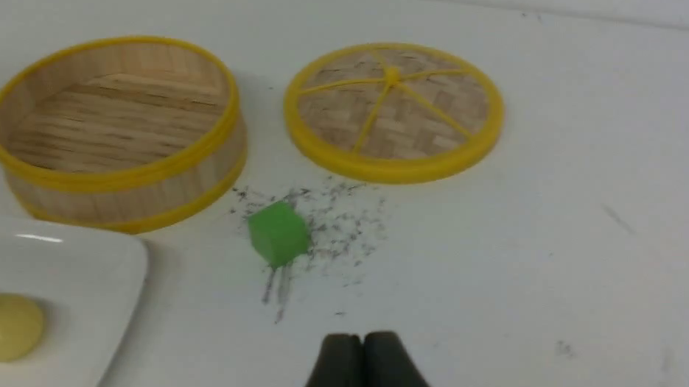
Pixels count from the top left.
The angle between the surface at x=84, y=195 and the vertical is 2°.
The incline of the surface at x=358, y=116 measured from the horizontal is 16°.
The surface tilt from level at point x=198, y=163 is 87°.
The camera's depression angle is 43°.
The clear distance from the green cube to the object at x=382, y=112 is 9 centimeters.
